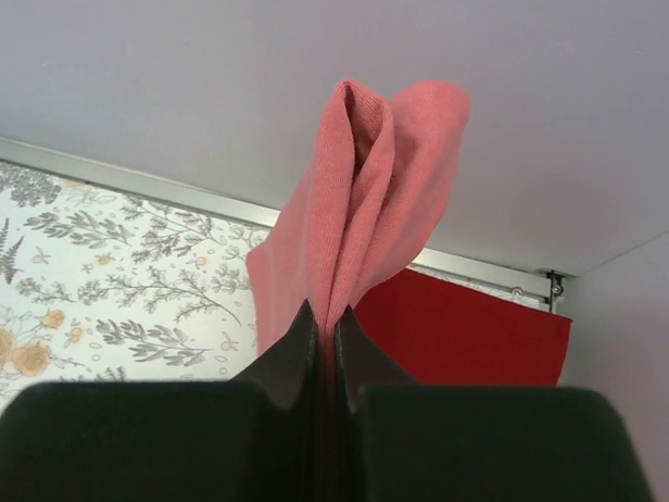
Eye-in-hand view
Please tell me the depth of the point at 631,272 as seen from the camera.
about 0.375 metres
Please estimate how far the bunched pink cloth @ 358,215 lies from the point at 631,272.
about 0.356 metres
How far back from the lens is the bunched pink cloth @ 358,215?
about 0.129 metres
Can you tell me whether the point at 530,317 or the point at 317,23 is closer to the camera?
the point at 317,23
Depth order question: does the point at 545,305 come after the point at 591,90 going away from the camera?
yes
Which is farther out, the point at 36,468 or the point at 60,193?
the point at 60,193
